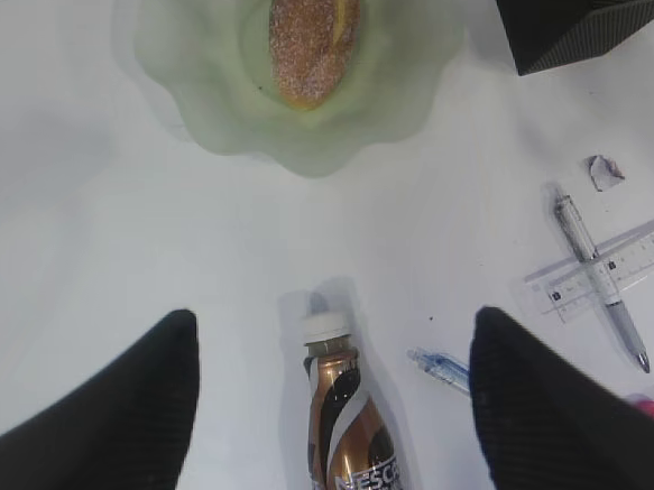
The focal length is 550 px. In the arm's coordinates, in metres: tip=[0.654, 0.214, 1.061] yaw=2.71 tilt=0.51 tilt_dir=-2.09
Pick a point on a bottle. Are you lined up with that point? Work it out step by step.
Bottle: at (346, 416)
Spot straight below the gripper: (310, 298)
Error right in the image: about 0.022 m
Error up in the image: about -0.070 m
Image right, in the arm's axes = (cos(yaw), sin(yaw)) = (cos(2.71), sin(2.71)) = (-0.908, 0.418)
Image up, in the arm's axes = (-sin(yaw), cos(yaw)) = (-0.418, -0.908)
Move = error right * image right + error up * image up = 0.022 * (-0.908, 0.418) + (-0.070) * (-0.418, -0.908) = (0.009, 0.073) m
Target = tip + move = (0.654, 0.214) + (0.009, 0.073) = (0.663, 0.287) m
Length of the move = sqrt(0.009^2 + 0.073^2) = 0.074 m
Lined up (within 0.02 m)? 0.074 >= 0.02, so no
